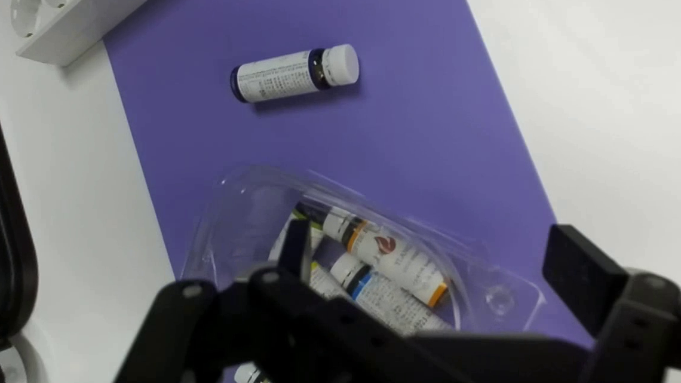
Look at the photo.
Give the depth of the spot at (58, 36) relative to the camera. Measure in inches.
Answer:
Close to 13.1in.
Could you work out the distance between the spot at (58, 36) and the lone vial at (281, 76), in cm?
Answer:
I get 20.0cm.
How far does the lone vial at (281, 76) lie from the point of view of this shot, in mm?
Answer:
About 255mm.
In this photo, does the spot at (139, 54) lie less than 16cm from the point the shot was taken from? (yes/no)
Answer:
no
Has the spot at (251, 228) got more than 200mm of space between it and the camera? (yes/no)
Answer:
yes
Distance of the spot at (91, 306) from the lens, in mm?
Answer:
Looks like 377mm.
